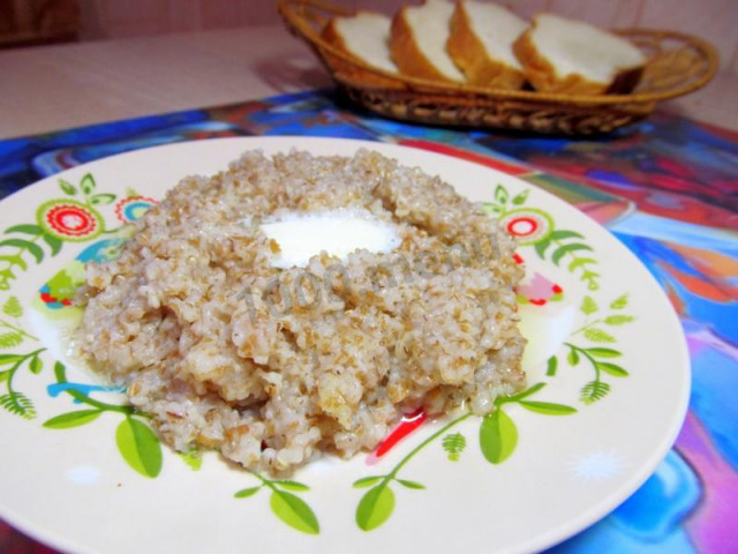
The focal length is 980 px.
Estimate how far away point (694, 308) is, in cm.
43.3
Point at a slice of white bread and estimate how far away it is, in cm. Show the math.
Position in the image: (577, 58)
Edge pixels: (514, 44), (641, 72)
Apparent size = √((641 - 514)² + (72 - 44)²) = 130 px
True size ≈ 8.1 cm
Distance from the camera = focal length × true size / apparent size = 980 × 8.1 / 130 = 61.1 cm
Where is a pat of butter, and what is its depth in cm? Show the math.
Position in the image: (328, 236)
Edge pixels: (266, 236), (397, 231)
Apparent size = √((397 - 266)² + (236 - 231)²) = 131 px
True size ≈ 5.1 cm
Distance from the camera = focal length × true size / apparent size = 980 × 5.1 / 131 = 38.2 cm
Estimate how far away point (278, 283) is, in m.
0.351
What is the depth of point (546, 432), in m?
0.334
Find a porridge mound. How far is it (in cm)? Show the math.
Position in the image: (305, 320)
Edge pixels: (80, 330), (512, 296)
Apparent size = √((512 - 80)² + (330 - 296)²) = 433 px
True size ≈ 15.7 cm
Distance from the camera = focal length × true size / apparent size = 980 × 15.7 / 433 = 35.5 cm
